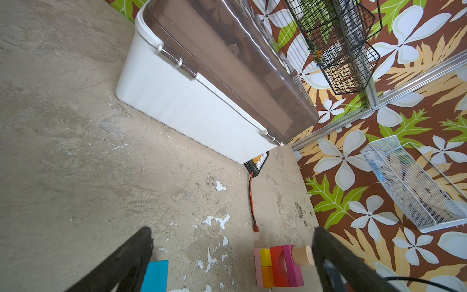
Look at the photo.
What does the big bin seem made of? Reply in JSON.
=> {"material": "plastic"}
Distance the end effector must still advance to come level with the plain tan cylinder seen at (302, 255)?
=> 0.116 m
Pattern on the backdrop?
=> Flowers and leaves
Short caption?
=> Lidded storage bin on a worn surface
Looking through the wrist camera, do I go up or down to face the plain tan cylinder seen at (302, 255) head-on?
=> Down
Q: lateral offset of the plain tan cylinder seen at (302, 255) from the end effector's fingertips.
=> 0.127 m to the right
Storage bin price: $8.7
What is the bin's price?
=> $8.7
